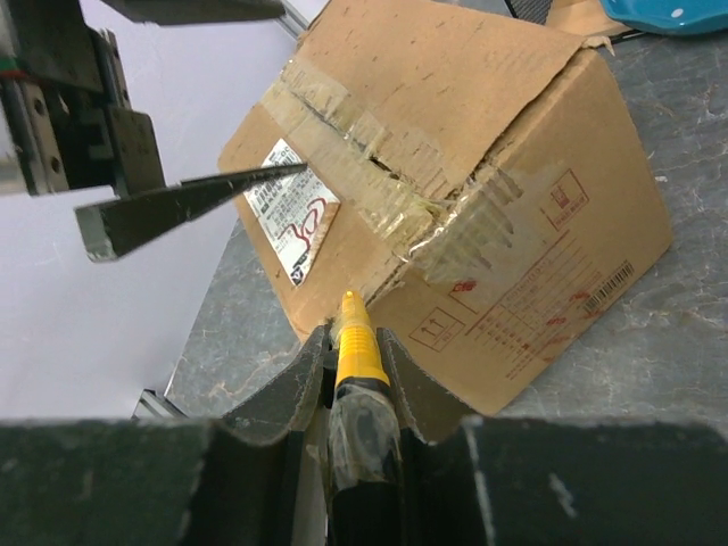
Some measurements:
### In the actual world, the point at (673, 300) is how far from the point at (178, 170) (cm)? Return JSON.
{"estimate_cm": 71.4}

### Range to the point at (380, 207) (cm)? Return JSON.
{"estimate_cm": 22.1}

### Nearer to camera: the point at (143, 250), or the point at (673, 300)? Return JSON.
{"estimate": "point at (673, 300)"}

